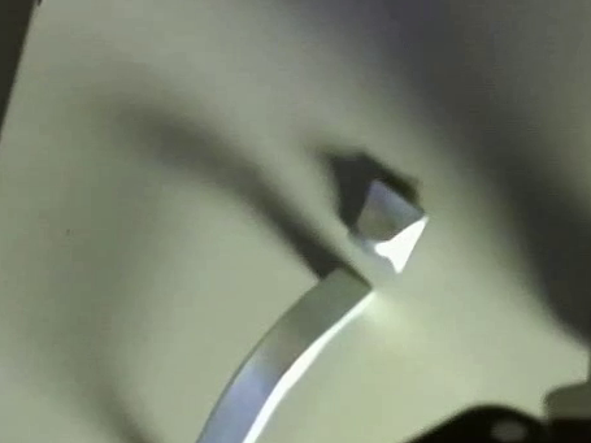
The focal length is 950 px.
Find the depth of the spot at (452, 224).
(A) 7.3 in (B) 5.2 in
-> (A) 7.3 in
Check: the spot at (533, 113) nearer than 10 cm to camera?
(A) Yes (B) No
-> (B) No
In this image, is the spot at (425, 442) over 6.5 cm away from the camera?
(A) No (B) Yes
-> (B) Yes
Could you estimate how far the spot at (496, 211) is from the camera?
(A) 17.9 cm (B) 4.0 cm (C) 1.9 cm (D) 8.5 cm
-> (A) 17.9 cm
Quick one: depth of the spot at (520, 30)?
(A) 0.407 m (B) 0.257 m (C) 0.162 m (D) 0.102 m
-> (C) 0.162 m
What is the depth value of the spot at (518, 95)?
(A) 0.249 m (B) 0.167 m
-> (B) 0.167 m
